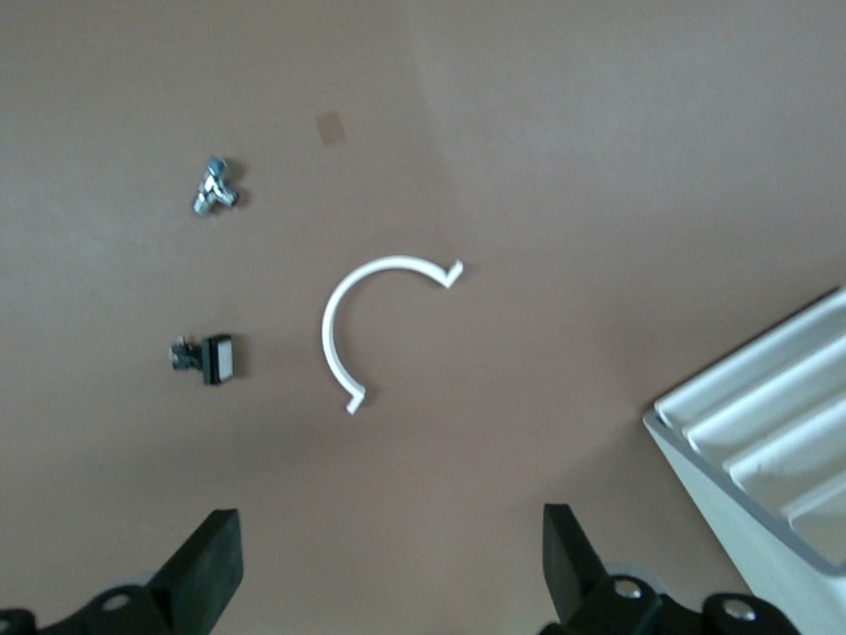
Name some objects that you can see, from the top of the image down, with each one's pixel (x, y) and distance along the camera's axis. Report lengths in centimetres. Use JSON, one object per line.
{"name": "silver metal fitting", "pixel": [212, 189], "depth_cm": 51.3}
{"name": "white plastic tray", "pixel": [768, 418], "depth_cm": 49.0}

